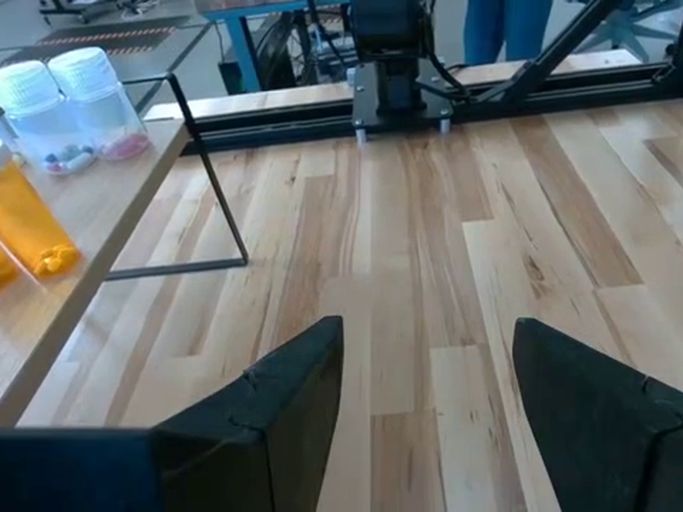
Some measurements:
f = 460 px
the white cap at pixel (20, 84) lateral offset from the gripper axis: 22.5 centimeters left
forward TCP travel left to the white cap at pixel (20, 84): 18.1 centimeters
